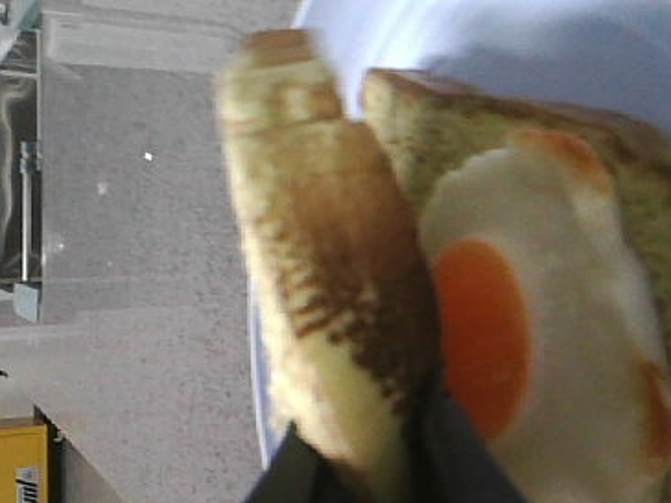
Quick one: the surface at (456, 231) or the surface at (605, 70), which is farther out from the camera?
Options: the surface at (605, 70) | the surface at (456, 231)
the surface at (605, 70)

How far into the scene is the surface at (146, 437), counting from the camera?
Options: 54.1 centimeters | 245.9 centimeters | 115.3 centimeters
54.1 centimeters

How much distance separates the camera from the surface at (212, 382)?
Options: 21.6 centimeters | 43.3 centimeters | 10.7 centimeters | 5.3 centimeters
43.3 centimeters

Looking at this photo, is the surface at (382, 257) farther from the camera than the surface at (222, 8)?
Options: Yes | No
No

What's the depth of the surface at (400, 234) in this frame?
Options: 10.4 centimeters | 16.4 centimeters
10.4 centimeters

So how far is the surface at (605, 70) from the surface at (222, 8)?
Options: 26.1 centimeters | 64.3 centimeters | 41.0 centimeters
26.1 centimeters

